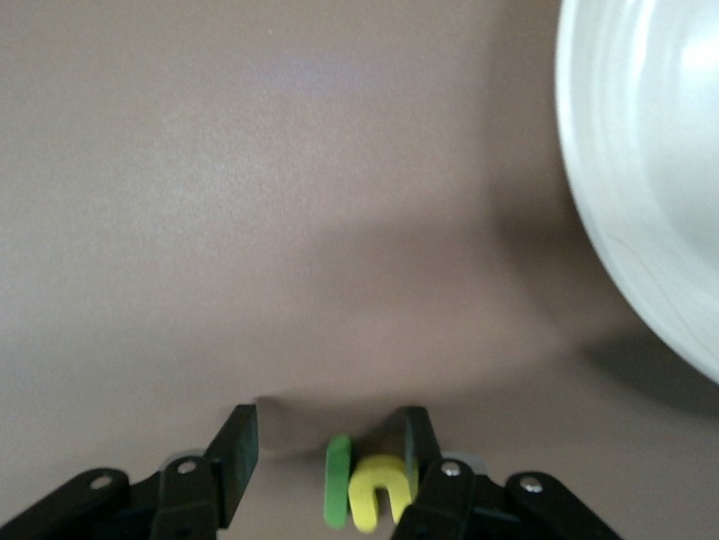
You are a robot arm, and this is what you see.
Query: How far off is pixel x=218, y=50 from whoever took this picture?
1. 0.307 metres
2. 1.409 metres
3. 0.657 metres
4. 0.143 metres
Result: 4. 0.143 metres
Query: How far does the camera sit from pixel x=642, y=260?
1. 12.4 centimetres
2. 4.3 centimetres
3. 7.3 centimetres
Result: 1. 12.4 centimetres
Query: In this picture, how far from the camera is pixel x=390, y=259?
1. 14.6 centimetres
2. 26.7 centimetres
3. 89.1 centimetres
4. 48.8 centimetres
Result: 1. 14.6 centimetres
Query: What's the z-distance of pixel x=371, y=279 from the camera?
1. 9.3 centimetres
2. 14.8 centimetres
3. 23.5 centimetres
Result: 2. 14.8 centimetres
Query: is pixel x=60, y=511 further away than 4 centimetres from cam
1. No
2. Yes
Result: 2. Yes
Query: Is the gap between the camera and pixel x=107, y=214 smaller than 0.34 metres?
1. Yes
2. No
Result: 1. Yes
